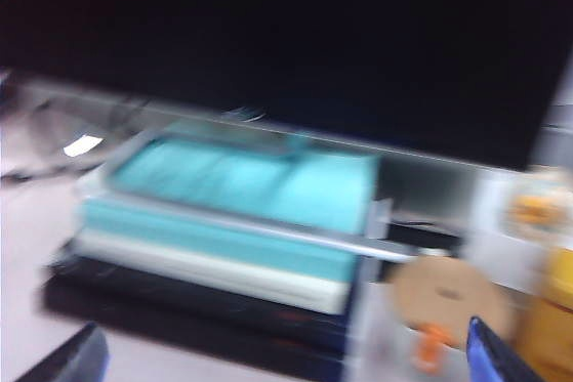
The range from the camera to the lid at (441,291) is 42 centimetres.
To line the gripper up with the lid at (441,291), it needs to move 10 centimetres right.
